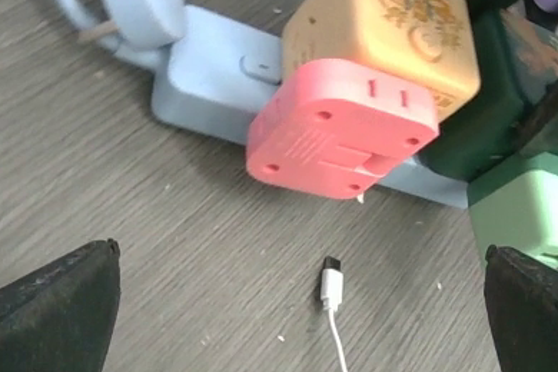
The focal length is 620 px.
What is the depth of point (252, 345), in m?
0.251
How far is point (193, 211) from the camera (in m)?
0.254
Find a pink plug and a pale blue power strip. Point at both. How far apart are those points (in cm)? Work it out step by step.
Pink plug: pixel (348, 120), depth: about 21.0 cm
Pale blue power strip: pixel (216, 82), depth: about 24.4 cm
Gap across the image: about 5.3 cm
Depth gap = 24.4 - 21.0 = 3.4 cm
Distance = sqrt(gap across the image^2 + depth gap^2) = sqrt(5.3^2 + 3.4^2) = 6.3 cm
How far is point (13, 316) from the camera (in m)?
0.097
